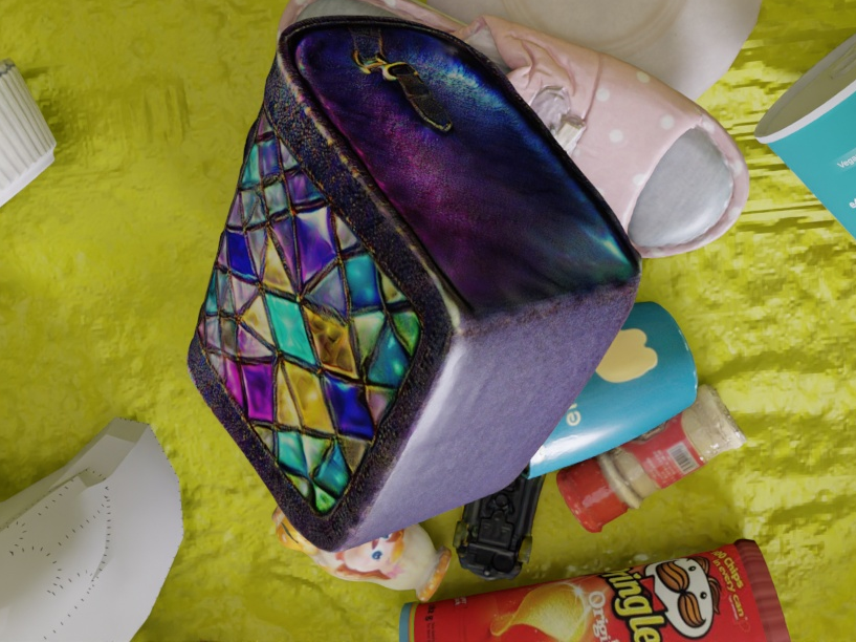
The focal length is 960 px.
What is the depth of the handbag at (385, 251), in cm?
48.3
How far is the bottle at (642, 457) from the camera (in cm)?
56.7
